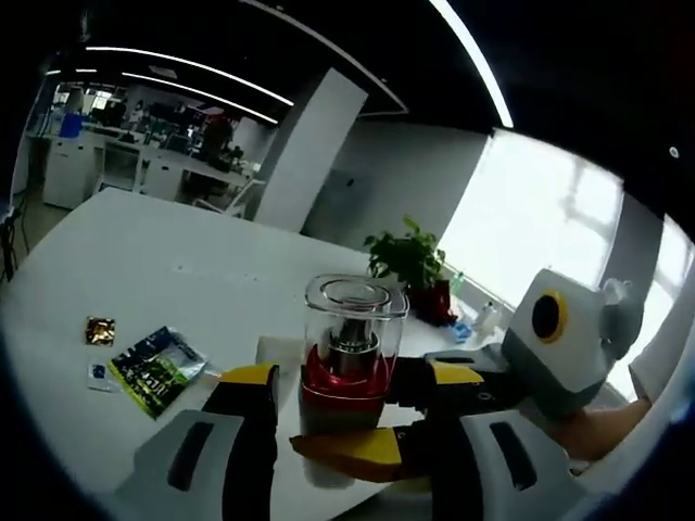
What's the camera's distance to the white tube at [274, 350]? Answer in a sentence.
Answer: The distance from the camera to the white tube at [274, 350] is 7 in.
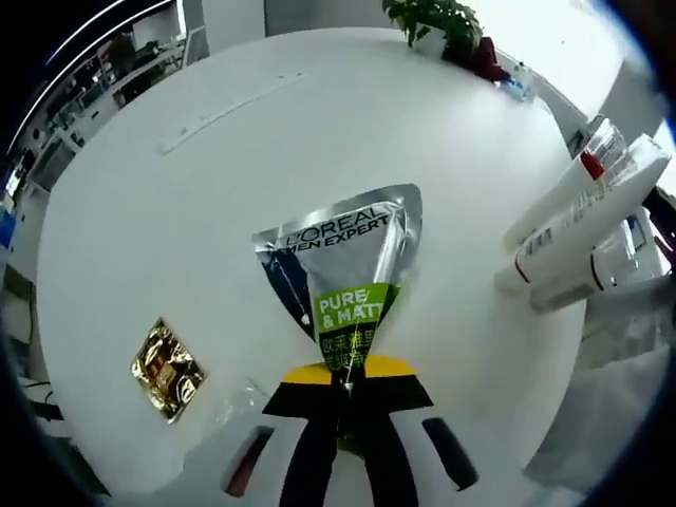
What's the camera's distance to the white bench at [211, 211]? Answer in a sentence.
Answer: The distance from the camera to the white bench at [211, 211] is 7 in.
